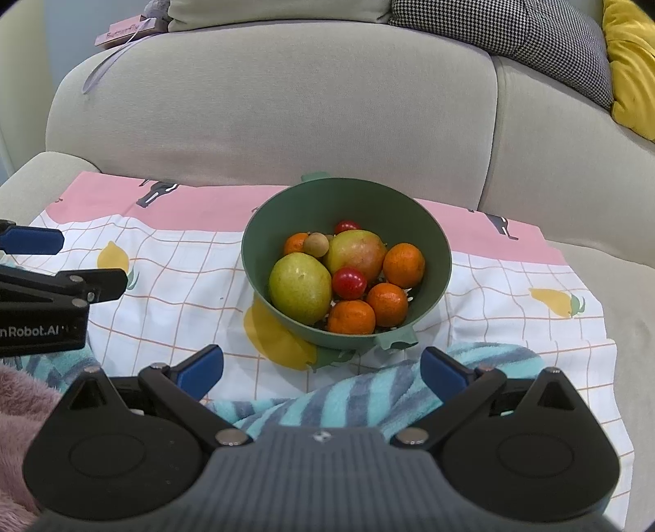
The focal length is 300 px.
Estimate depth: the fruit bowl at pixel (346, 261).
30.7 cm.
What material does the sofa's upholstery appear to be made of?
The sofa's upholstery appears to be made of woven fabric.
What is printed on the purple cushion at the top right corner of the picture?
The cushion at the top right corner is yellow rather than purple, and no print is visible on it.
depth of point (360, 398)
21.4 cm.
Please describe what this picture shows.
The picture shows a green bowl of assorted fruit resting on a patterned cloth spread over a light grey sofa, with cushions behind it and black gripper parts in the foreground.
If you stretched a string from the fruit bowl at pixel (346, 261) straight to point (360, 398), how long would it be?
14.1 cm.
